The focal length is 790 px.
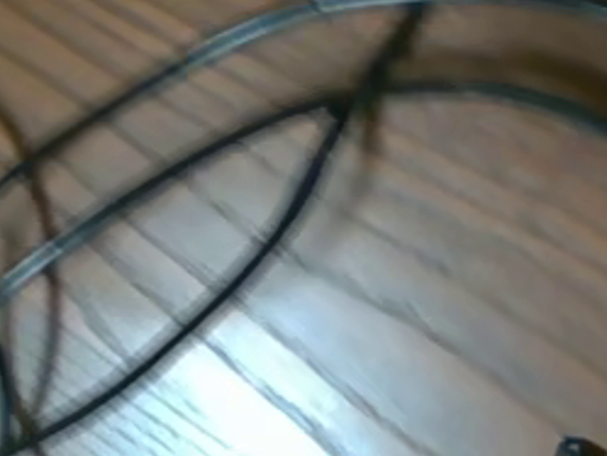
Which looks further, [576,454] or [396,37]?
[396,37]

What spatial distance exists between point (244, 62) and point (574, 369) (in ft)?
0.326

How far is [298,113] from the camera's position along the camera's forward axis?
186mm

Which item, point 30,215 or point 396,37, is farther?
point 30,215

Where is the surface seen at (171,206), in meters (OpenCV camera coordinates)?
(-0.034, -0.006, 0.201)

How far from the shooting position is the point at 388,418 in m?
0.192

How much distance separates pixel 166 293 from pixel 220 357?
0.022 m

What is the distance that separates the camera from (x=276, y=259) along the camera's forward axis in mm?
194

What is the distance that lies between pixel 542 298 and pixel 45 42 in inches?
5.45

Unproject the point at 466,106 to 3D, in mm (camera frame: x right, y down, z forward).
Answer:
(33, -26, 174)

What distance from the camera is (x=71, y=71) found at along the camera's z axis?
20.4 cm

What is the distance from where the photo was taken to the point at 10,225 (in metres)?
0.220

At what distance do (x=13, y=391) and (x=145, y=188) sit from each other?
0.081m

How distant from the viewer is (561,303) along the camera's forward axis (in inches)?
6.89

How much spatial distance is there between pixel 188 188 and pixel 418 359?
0.069m

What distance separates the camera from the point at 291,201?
19.0cm

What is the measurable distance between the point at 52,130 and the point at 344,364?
0.100 metres

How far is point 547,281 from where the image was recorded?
175mm

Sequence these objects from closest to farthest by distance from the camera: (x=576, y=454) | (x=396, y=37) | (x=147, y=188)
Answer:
(x=576, y=454)
(x=396, y=37)
(x=147, y=188)

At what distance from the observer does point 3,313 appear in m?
0.227

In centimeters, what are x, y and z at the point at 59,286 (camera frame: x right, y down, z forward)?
(-6.9, 1.7, 21.8)

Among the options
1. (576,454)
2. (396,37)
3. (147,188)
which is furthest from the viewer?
(147,188)

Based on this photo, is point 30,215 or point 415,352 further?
point 30,215
